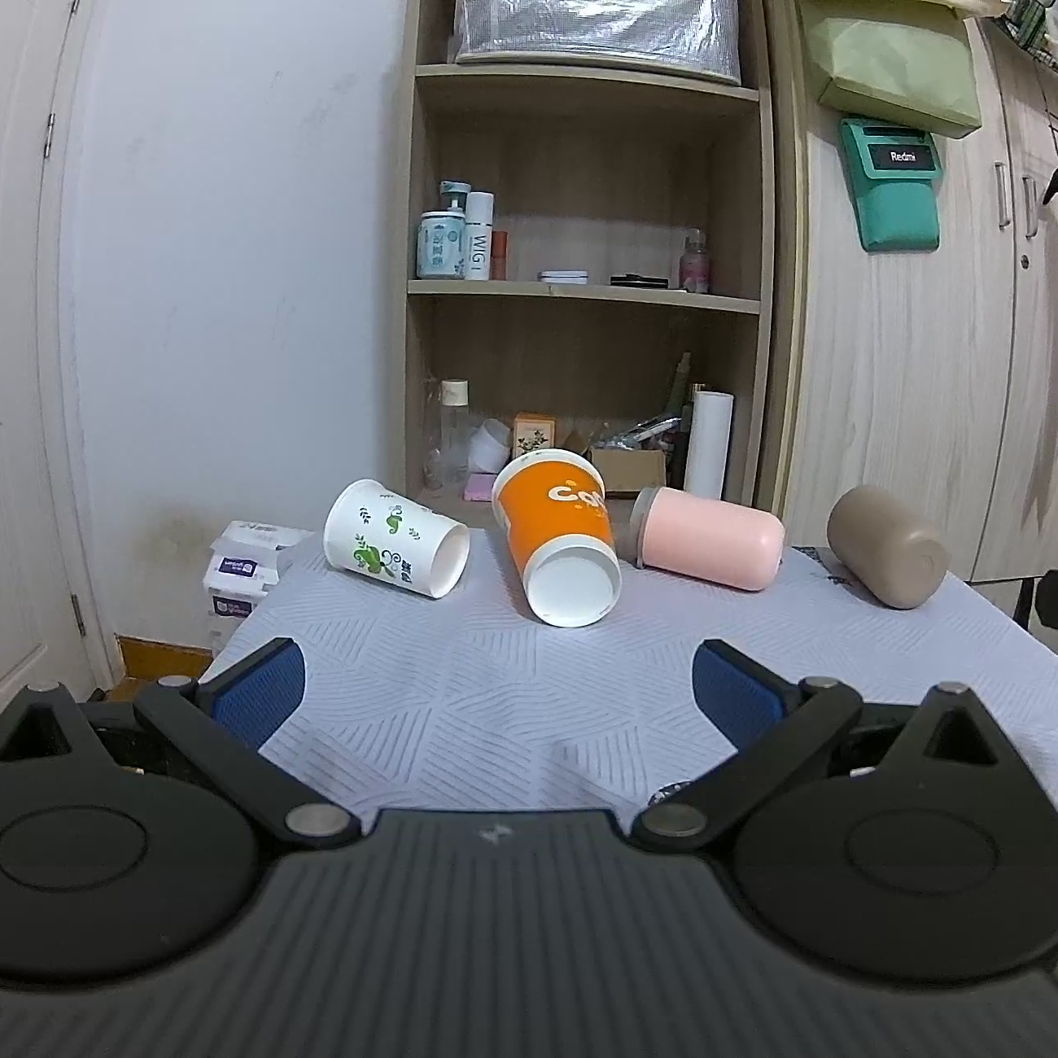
Question: The arm must reach the pink cup at column 685, row 534, starting from the white paper cup at column 378, row 534; which direction across the image is that, left or right?
Answer: Right.

Question: From the camera's view, the space between the white paper cup at column 378, row 534 and the orange cup at column 549, row 497 lies on which side of the orange cup at column 549, row 497, left or right?
Answer: Left.

